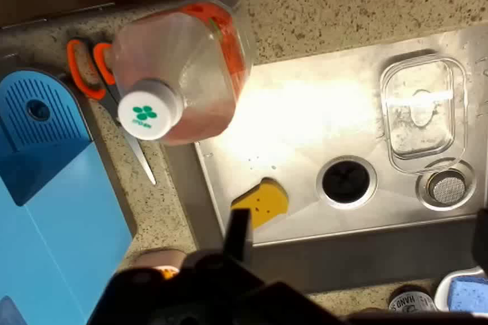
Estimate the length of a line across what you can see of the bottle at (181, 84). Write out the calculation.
Real span ~ 8.7 cm
Endpoints: (155, 13), (202, 139)
Span in pixels = sqrt((202 - 155)**2 + (139 - 13)**2) = 134 px
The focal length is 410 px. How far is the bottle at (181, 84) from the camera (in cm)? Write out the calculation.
Depth = focal length * real span / span in pixels = 410 * 8.7 / 134 = 26.6 cm
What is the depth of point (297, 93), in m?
0.688
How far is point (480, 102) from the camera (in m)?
0.694
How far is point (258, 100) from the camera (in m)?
0.689
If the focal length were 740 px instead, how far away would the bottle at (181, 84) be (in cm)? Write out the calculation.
Depth = focal length * real span / span in pixels = 740 * 8.7 / 134 = 48.0 cm
